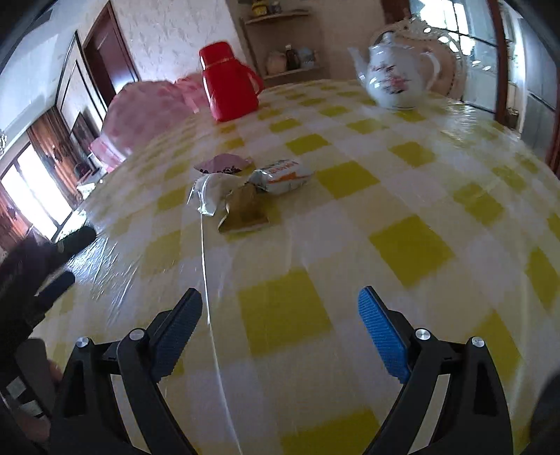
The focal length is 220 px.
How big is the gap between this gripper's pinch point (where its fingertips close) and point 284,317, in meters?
0.022

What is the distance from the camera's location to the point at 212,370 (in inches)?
4.67

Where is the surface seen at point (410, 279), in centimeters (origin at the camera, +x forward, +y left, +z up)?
(12.9, -9.1, -3.3)

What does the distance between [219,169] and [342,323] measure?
0.230m

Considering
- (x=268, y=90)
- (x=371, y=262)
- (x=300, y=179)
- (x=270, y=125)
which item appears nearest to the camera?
(x=371, y=262)

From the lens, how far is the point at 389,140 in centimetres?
26.1

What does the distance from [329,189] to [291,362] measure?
0.164 m

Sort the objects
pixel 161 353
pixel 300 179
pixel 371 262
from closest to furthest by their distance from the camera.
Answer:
pixel 161 353
pixel 371 262
pixel 300 179

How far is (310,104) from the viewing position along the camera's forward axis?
44.7 cm

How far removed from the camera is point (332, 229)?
17.9 cm

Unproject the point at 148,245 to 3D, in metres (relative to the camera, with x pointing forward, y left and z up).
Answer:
(0.228, 0.162, -0.017)

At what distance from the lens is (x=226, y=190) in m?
0.223

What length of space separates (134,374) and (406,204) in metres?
0.221

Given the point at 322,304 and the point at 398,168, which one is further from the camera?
the point at 398,168

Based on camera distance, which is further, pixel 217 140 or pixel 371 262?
pixel 217 140

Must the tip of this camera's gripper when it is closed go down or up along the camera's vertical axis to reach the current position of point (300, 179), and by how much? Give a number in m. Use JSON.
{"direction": "up", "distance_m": 0.089}

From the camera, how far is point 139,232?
0.256 meters

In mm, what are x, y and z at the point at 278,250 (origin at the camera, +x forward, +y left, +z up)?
(177, 2, -15)

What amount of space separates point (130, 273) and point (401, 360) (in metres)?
0.264

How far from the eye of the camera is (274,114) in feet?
1.462

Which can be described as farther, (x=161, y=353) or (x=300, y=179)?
(x=300, y=179)

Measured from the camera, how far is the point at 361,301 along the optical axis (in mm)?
107

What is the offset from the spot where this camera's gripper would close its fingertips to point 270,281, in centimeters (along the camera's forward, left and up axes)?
(3.0, 0.9, -0.1)

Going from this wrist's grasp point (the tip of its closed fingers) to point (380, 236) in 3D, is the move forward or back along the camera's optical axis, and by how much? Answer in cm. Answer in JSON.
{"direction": "forward", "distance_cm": 3.1}

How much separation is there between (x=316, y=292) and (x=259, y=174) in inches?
5.12

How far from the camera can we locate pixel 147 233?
0.247 metres

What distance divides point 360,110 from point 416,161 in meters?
0.218
